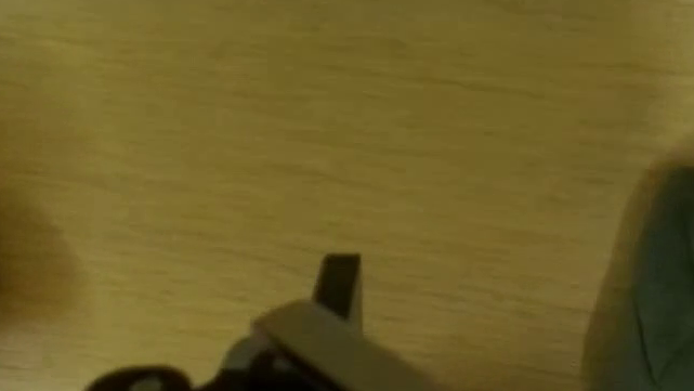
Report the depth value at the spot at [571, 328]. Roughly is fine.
9 inches
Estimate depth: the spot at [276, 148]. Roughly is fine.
10 inches
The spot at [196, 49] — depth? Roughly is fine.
9 inches
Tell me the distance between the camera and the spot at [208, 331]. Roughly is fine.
10 inches
